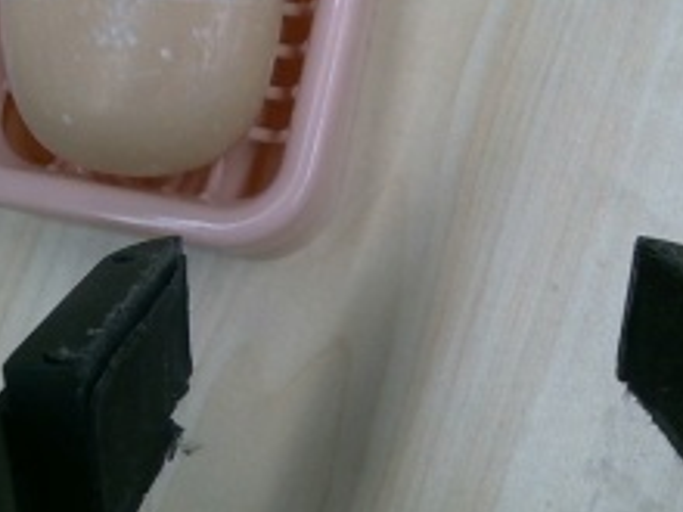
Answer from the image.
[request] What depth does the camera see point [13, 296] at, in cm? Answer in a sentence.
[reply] The z-distance from the camera to point [13, 296] is 17.0cm.
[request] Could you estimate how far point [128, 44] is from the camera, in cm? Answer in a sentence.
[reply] By my estimate, point [128, 44] is 12.4cm from the camera.
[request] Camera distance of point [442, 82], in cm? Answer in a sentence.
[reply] The depth at point [442, 82] is 16.4cm.
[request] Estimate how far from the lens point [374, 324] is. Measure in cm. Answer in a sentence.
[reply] Point [374, 324] appears at a camera distance of 16.4cm.
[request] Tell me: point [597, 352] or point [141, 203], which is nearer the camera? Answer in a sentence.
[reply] The nearer to the camera, of point [597, 352] and point [141, 203], is point [141, 203].
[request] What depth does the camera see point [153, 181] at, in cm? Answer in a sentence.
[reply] From the lens, point [153, 181] is about 14.2cm away.
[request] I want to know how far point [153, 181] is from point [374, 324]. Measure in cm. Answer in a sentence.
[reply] As the crow flies, point [153, 181] to point [374, 324] is 6.2cm.
